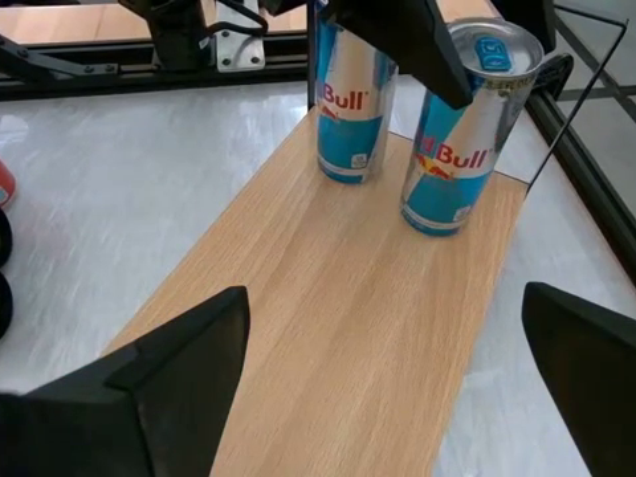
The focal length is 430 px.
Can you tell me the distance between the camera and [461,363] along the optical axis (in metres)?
0.252

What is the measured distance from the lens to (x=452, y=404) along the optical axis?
0.239 meters

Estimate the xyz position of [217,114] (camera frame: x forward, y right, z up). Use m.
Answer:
(0.459, -0.105, 0.132)

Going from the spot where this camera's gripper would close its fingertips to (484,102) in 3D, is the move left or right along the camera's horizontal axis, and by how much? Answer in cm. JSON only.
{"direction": "right", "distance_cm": 6.6}

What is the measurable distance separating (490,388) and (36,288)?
1.150ft

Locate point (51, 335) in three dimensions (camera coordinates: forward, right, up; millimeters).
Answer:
(320, -194, -71)

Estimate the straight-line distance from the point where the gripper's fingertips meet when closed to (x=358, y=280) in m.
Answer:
0.176

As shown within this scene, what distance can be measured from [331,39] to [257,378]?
19.9 centimetres

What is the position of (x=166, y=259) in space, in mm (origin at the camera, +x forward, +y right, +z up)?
(356, -123, -17)

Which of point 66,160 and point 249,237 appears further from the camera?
point 66,160

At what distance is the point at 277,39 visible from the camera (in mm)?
506

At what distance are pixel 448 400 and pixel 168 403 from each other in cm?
20.8

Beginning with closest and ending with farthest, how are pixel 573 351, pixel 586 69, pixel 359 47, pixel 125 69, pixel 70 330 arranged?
1. pixel 573 351
2. pixel 359 47
3. pixel 70 330
4. pixel 125 69
5. pixel 586 69

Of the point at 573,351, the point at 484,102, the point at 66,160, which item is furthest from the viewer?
the point at 66,160

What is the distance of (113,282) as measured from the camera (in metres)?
0.344

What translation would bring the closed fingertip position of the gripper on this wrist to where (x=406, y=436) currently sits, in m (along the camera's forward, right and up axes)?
(0.121, 0.031, -0.090)

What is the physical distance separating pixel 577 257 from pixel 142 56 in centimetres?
49.3

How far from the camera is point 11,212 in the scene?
1.264ft

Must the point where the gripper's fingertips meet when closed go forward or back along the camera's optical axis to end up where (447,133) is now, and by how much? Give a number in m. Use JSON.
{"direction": "forward", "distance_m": 0.122}

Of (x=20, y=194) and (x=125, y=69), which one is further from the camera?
(x=125, y=69)

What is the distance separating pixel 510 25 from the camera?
21.5 cm

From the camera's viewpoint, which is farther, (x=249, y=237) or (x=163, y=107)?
(x=163, y=107)

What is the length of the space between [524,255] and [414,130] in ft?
0.567

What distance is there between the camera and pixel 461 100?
200 millimetres

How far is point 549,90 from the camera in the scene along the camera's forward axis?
0.475 meters

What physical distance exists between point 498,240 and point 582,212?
140 mm

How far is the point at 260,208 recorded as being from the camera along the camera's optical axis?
1.043 feet
